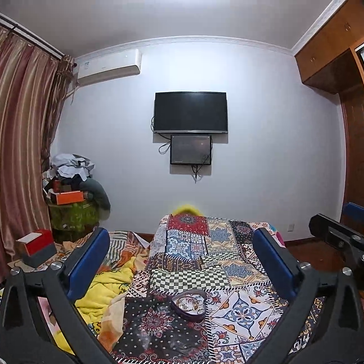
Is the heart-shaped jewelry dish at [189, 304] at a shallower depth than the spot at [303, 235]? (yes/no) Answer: yes
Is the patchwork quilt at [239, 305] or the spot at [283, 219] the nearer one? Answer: the patchwork quilt at [239, 305]
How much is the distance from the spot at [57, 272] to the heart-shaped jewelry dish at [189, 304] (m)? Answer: about 0.43 m
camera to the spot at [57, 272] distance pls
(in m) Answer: about 0.07 m
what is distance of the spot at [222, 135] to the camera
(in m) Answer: about 1.66 m
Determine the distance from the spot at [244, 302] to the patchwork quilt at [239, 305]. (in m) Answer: about 0.02 m
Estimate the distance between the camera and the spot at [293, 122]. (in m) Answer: about 1.58 m
